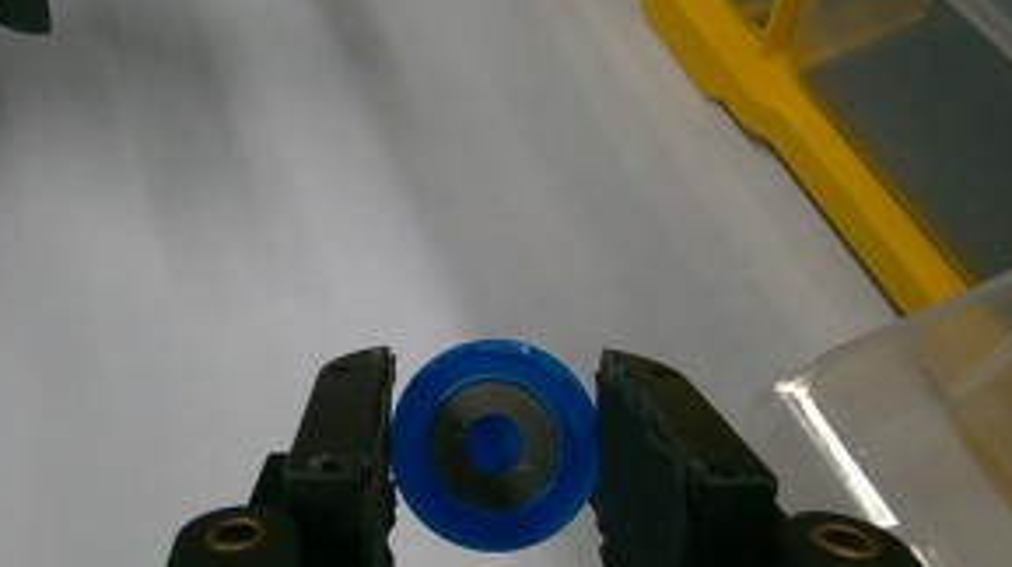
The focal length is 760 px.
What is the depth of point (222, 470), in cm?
23.9
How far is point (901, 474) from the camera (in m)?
0.211
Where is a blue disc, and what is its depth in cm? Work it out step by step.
Pixel: (495, 414)
Edge pixels: (495, 341), (495, 551)
Size in pixels = 551 - 341 = 210 px
Real size: about 2.5 cm
Depth = focal length * real size / size in pixels = 760 * 2.5 / 210 = 9.0 cm
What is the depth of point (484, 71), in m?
0.301
